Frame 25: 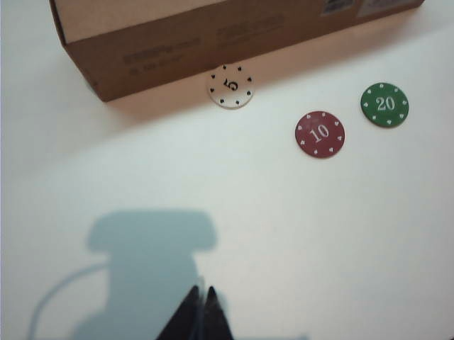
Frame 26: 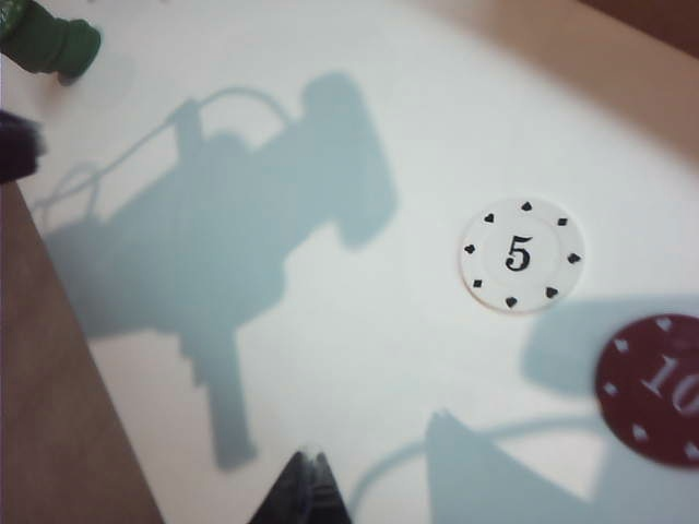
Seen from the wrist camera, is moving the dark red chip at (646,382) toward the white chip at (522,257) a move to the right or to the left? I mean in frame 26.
Left.
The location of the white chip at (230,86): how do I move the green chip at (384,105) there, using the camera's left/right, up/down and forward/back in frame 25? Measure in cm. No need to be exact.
13 cm left, then 2 cm up, then 0 cm back.
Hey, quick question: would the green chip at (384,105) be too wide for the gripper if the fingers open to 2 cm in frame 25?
Yes.
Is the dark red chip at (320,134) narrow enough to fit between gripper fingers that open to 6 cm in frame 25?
Yes.
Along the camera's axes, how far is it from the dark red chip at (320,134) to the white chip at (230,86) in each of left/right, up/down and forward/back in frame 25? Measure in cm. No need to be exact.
7 cm left, then 4 cm up, then 0 cm forward.
